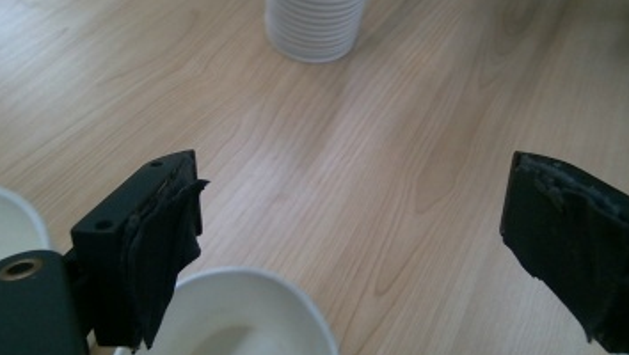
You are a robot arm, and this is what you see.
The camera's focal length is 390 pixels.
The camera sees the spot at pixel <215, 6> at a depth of 30.6 centimetres.
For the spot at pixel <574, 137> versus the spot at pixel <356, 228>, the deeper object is the spot at pixel <574, 137>.
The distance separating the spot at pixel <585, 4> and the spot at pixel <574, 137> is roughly 17.7 centimetres.
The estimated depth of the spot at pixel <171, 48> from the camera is 27.9 centimetres.
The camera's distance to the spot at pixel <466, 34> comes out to 32.7 centimetres.
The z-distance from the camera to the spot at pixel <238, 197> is 23.1 centimetres.
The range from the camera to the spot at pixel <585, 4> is 37.1 centimetres.
